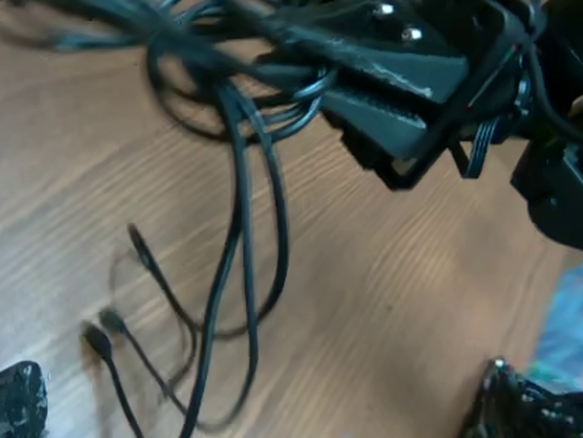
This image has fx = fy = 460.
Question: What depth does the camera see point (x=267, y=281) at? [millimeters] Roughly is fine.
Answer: roughly 488 millimeters

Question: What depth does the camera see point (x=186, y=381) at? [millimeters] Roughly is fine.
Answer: roughly 395 millimeters

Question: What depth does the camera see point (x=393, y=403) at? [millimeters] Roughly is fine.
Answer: roughly 496 millimeters

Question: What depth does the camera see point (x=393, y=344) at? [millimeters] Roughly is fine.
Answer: roughly 536 millimeters

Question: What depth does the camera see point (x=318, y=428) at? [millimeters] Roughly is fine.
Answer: roughly 438 millimeters

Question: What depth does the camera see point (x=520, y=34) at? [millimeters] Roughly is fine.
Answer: roughly 185 millimeters

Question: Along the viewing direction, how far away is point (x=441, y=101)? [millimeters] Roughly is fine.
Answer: roughly 192 millimeters

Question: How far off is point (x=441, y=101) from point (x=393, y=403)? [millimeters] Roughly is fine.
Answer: roughly 397 millimeters

